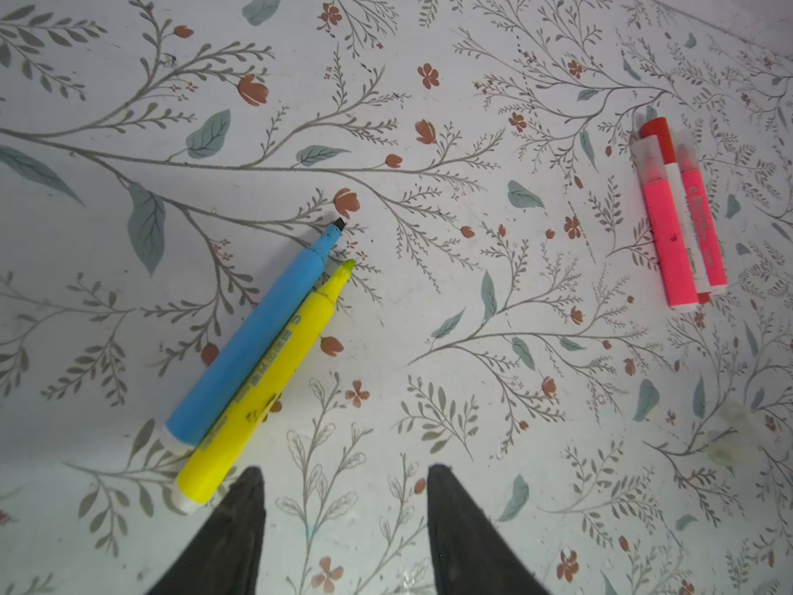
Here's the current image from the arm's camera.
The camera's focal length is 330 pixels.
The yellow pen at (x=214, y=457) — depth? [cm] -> ~13.6 cm
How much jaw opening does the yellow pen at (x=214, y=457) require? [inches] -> ~0.6 in
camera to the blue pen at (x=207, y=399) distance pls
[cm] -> ~13.9 cm
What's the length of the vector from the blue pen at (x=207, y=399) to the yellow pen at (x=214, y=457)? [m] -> ~0.022 m
